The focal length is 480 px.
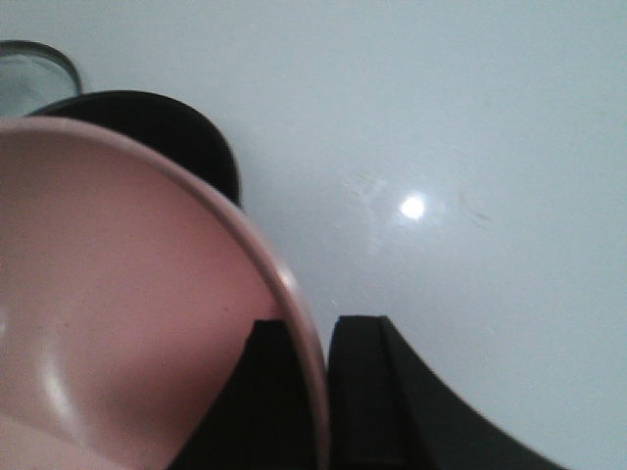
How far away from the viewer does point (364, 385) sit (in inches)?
3.52

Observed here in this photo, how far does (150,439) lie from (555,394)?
237mm

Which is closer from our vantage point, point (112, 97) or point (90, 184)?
point (90, 184)

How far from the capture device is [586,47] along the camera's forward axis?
0.401 metres

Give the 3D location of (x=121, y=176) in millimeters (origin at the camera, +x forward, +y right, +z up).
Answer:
(122, -48, 12)

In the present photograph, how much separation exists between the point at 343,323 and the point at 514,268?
0.243 m

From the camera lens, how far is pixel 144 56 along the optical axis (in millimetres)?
429

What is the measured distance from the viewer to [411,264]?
1.066ft

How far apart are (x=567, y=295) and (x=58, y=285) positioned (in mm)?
291

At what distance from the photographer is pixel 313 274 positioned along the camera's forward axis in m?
0.326

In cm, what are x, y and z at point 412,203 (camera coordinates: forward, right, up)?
(34.6, 7.3, 1.5)

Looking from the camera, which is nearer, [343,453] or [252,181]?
[343,453]

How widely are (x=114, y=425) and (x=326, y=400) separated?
0.304 ft

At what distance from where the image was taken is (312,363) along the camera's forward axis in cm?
9.6

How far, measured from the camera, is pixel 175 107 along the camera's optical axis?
12.15 inches

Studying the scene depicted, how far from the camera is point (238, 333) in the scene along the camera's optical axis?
14.2 cm

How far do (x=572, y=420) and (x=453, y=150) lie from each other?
19.3 centimetres

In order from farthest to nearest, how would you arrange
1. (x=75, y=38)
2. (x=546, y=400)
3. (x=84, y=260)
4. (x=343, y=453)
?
1. (x=75, y=38)
2. (x=546, y=400)
3. (x=84, y=260)
4. (x=343, y=453)

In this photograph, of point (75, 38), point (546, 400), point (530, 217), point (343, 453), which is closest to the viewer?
point (343, 453)

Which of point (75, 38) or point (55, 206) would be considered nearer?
point (55, 206)

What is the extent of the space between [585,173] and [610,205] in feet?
0.092

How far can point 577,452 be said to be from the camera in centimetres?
26.9

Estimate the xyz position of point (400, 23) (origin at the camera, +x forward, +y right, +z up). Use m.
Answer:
(0.427, 0.079, 0.176)
